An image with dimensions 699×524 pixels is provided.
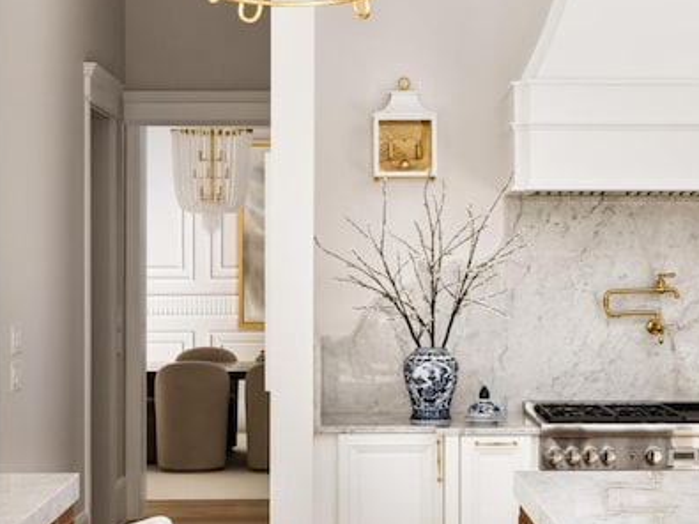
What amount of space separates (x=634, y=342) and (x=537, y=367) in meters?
0.44

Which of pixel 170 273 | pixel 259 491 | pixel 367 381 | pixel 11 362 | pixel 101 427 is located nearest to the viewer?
pixel 11 362

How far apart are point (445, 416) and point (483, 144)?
1.24 m

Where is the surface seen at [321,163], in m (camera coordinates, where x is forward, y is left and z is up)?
(5.25, 0.12, 0.43)

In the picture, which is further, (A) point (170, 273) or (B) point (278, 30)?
(A) point (170, 273)

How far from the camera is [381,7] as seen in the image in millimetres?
5286

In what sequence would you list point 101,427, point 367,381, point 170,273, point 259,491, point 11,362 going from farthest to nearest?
point 170,273, point 259,491, point 101,427, point 367,381, point 11,362

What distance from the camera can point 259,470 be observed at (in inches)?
334

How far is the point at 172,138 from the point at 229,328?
177 cm

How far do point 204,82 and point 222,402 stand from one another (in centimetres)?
274

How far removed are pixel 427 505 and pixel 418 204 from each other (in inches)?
52.4

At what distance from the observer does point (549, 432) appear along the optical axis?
4.55 meters

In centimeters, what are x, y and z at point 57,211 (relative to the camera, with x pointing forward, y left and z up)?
(523, 125, 22)

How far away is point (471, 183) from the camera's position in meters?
5.25

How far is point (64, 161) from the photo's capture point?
17.7 ft

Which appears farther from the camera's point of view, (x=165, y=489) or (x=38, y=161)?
(x=165, y=489)

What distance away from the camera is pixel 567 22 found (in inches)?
187

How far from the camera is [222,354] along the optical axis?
32.5 ft

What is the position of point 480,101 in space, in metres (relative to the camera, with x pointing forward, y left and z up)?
(5.26, -0.57, 0.70)

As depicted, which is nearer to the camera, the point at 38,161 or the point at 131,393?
the point at 38,161

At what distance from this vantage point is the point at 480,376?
5205 mm

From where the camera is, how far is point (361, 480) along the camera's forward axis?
4.68 metres

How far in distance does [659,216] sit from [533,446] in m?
1.28
